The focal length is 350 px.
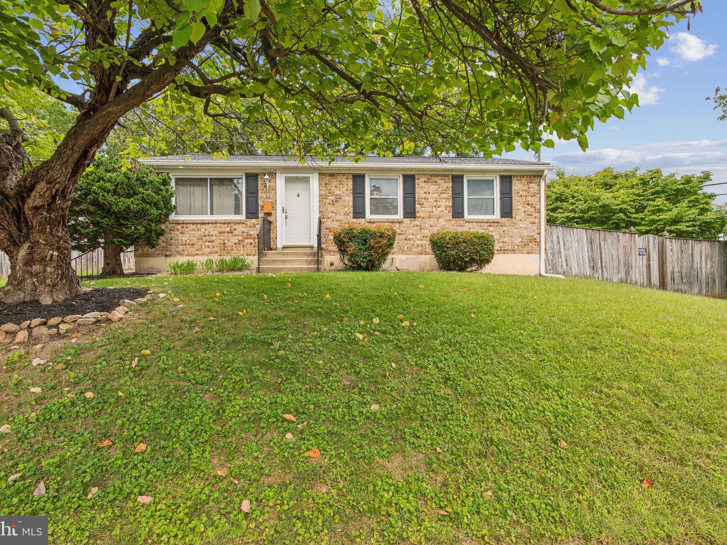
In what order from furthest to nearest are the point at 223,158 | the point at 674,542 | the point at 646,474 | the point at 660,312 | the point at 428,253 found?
1. the point at 428,253
2. the point at 223,158
3. the point at 660,312
4. the point at 646,474
5. the point at 674,542

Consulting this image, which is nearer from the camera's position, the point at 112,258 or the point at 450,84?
the point at 450,84

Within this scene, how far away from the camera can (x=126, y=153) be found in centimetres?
732

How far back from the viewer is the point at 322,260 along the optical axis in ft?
33.1

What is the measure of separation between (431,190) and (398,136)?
5.39 meters

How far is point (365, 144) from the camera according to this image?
581 centimetres

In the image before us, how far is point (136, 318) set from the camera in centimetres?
431

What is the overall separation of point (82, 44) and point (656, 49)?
5663mm

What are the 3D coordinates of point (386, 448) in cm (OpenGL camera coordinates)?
(18, -138, -273)

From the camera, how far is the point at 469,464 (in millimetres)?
2645

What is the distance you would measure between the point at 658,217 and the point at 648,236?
878cm

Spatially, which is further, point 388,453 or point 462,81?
point 462,81

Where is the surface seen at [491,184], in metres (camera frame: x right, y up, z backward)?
(4.02, 2.75, -10.87)

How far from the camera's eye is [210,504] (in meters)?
2.21

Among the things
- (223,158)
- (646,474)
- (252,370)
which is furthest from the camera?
(223,158)

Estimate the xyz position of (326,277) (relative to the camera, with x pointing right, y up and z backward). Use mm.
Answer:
(-783, -104, -7473)

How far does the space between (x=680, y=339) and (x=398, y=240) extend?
7101 mm

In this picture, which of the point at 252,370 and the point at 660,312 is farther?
the point at 660,312

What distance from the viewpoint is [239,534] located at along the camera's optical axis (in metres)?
2.04

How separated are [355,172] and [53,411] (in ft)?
29.9

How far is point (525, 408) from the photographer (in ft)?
10.6

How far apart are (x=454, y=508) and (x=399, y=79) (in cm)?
433

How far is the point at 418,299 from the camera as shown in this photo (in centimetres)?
575
